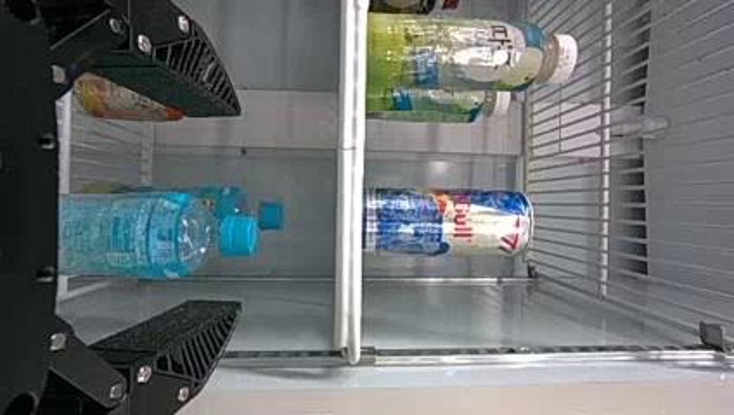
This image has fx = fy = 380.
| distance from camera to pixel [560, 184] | 22.4 in |
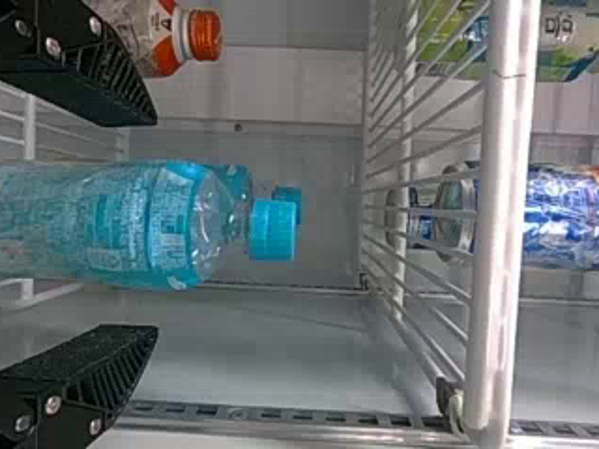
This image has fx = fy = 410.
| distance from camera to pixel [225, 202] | 7.9 in |
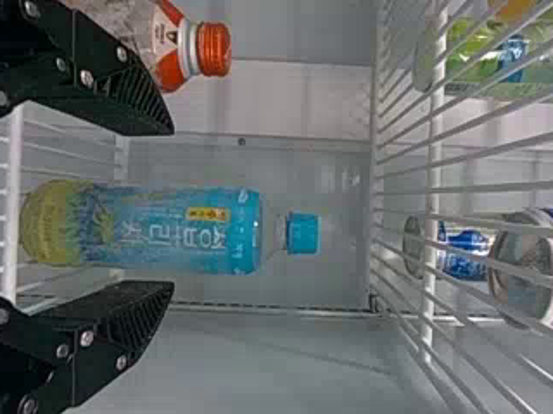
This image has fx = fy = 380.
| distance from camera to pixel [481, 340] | 13.0 in |
